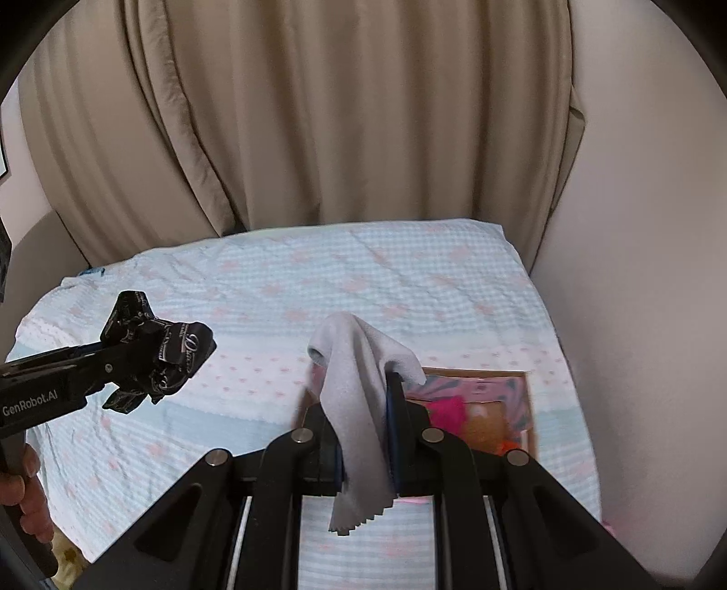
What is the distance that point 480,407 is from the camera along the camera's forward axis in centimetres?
41.1

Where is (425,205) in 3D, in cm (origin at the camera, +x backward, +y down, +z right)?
(-83.8, -32.5, 20.4)

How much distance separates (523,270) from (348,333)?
26.15 inches

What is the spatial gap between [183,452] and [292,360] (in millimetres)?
304

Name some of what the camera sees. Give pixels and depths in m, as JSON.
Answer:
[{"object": "bed", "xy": [318, 282], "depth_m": 0.653}, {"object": "grey cloth", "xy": [359, 404], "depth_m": 0.090}]

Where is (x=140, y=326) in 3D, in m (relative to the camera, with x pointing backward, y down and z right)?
(-0.150, 0.014, -0.156)

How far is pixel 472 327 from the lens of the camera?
21.09 inches

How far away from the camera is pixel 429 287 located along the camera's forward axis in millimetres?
612

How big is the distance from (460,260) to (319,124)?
52.5 centimetres

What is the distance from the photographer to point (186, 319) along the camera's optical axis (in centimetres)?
62.1

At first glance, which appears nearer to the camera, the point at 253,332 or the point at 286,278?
the point at 253,332

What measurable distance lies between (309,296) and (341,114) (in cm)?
49.7

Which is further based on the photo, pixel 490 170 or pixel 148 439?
pixel 490 170

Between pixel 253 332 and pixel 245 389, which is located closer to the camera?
pixel 245 389

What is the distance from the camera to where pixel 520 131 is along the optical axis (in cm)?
58.4

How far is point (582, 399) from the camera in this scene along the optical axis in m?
0.55

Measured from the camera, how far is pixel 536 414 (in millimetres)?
396

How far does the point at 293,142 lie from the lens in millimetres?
698
